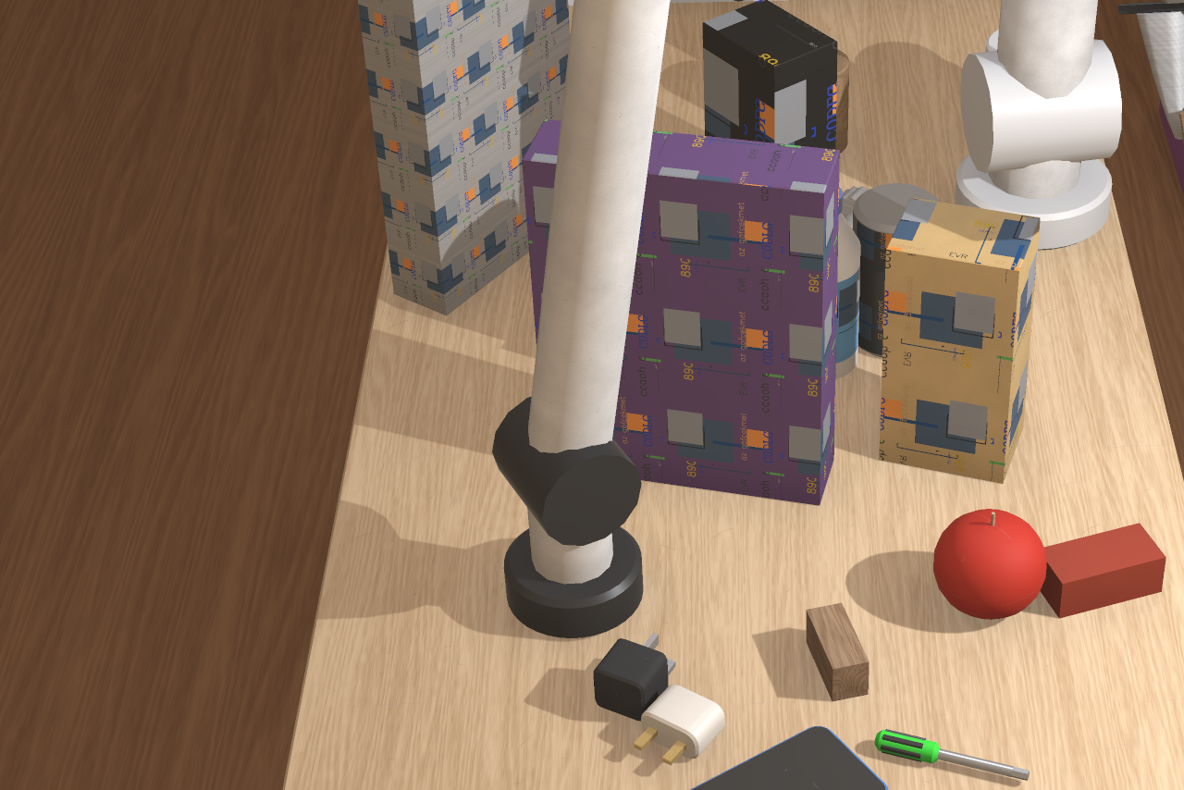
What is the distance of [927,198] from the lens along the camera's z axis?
1754 mm

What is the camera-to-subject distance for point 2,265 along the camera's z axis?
3.347 metres

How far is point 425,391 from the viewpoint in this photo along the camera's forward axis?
1.797 m

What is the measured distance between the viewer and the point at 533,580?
1.570m

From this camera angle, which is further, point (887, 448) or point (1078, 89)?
point (1078, 89)

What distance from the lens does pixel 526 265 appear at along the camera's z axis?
1.925 metres

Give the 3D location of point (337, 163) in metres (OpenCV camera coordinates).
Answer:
(-0.382, -0.347, 3.519)

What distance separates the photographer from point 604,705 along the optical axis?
4.977 ft

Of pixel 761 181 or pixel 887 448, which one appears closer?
pixel 761 181

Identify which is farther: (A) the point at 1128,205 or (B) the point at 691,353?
(A) the point at 1128,205

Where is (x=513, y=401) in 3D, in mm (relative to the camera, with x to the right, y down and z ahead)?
(-59, 5, 1783)

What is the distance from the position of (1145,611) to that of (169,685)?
4.564ft

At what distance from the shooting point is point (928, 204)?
5.351 ft

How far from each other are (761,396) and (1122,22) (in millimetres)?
2315

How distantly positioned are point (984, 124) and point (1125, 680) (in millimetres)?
531

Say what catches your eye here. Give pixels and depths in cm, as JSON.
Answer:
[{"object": "charger", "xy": [681, 723], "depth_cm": 147.3}]

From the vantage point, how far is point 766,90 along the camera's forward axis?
1869mm

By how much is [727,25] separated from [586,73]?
56.6cm
